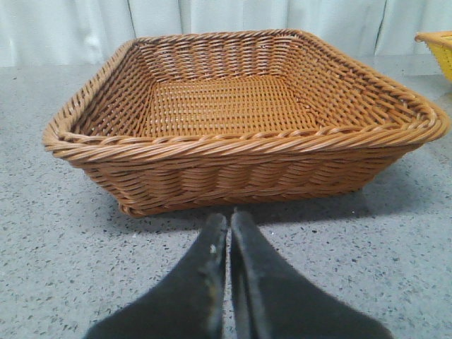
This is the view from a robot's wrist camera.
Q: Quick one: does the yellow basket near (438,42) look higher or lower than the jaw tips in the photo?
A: higher
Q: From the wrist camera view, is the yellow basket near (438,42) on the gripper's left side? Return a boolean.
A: false
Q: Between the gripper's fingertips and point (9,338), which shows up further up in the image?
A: the gripper's fingertips
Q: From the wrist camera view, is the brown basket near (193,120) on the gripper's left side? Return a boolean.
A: true
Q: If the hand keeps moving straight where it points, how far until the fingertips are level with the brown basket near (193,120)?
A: ~24.6 cm
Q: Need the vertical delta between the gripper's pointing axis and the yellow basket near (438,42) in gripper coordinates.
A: 5.2 cm up
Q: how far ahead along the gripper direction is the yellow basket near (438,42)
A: ~34.1 cm
